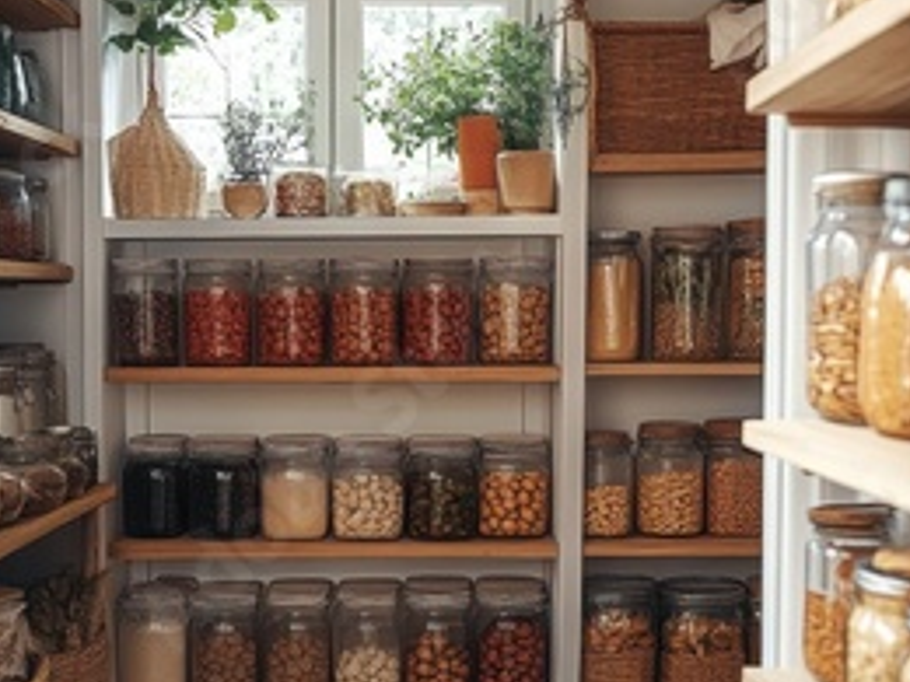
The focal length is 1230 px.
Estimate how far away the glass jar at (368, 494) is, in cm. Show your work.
Endpoints: (367, 434), (367, 540)
Physical size ≈ 25.7 cm
Apparent size = 540 − 434 = 106 px
Distance = focal length × physical size / apparent size = 1230 × 25.7 / 106 = 298.2 cm
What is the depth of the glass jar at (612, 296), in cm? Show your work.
Endpoints: (616, 229), (613, 362)
Physical size ≈ 32.3 cm
Apparent size = √((616 − 613)² + (362 − 229)²) = 133 px
Distance = focal length × physical size / apparent size = 1230 × 32.3 / 133 = 298.7 cm
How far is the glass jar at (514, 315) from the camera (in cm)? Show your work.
Endpoints: (514, 255), (514, 364)
Physical size ≈ 26.5 cm
Apparent size = 364 − 255 = 109 px
Distance = focal length × physical size / apparent size = 1230 × 26.5 / 109 = 299.0 cm
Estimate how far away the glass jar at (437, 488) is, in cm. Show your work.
Endpoints: (442, 434), (442, 540)
Physical size ≈ 25.7 cm
Apparent size = 540 − 434 = 106 px
Distance = focal length × physical size / apparent size = 1230 × 25.7 / 106 = 298.2 cm
